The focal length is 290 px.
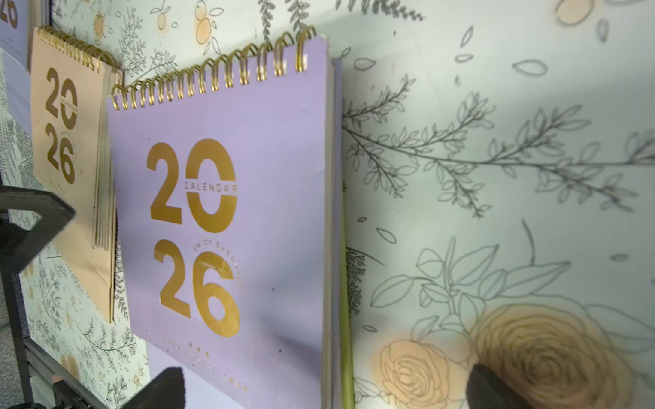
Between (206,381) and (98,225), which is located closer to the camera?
(206,381)

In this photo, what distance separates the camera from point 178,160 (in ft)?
0.428

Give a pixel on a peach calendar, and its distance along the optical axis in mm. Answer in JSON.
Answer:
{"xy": [69, 159], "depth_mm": 240}

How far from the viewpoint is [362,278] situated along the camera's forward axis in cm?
11.6

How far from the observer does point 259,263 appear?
0.108 metres

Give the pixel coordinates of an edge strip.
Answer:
(347, 359)

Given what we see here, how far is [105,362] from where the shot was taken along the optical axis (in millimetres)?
287

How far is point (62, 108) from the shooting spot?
0.238m

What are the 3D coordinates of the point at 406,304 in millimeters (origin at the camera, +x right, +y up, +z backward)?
(29, -35, -106)

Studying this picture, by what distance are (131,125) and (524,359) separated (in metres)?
0.196

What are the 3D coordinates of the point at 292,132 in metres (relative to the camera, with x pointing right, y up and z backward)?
(-0.012, 0.022, -0.096)

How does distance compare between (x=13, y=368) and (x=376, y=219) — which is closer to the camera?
(x=376, y=219)

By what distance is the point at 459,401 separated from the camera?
9.9cm

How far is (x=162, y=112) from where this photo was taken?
134 mm

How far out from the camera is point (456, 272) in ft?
0.317

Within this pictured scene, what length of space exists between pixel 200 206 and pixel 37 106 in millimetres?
279

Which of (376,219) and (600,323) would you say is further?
(376,219)

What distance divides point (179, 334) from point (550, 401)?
0.158 m

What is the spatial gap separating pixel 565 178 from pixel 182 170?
0.139 meters
